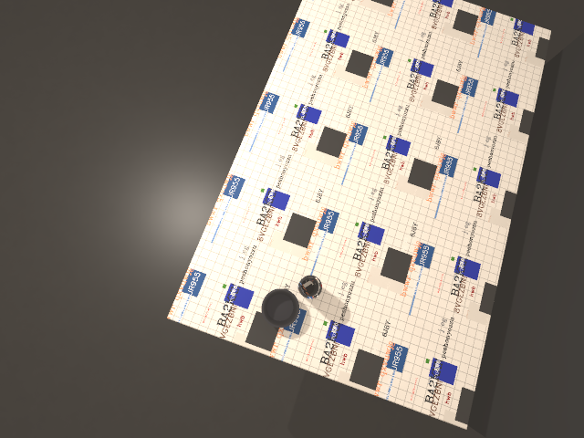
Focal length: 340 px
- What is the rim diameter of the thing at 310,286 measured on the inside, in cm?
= 4
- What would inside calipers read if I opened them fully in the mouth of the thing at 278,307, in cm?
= 8
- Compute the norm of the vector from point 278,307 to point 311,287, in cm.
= 9
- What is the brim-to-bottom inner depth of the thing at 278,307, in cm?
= 3
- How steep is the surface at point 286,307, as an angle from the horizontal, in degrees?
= 0
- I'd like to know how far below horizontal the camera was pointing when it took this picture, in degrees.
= 77
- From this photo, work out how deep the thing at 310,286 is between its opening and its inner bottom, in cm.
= 8
